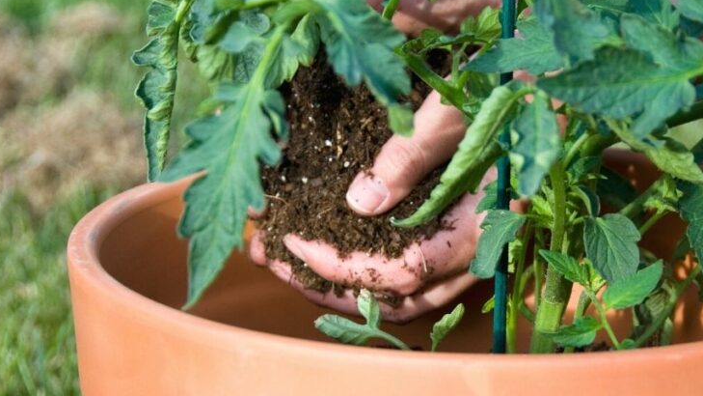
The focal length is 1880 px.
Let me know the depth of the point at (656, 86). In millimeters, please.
775 mm
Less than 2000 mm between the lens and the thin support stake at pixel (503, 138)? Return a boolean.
true
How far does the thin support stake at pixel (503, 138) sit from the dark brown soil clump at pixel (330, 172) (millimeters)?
159 mm
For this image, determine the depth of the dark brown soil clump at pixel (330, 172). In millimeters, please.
992 mm
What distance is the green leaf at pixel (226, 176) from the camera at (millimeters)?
758 mm
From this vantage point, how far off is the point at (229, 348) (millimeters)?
824 mm
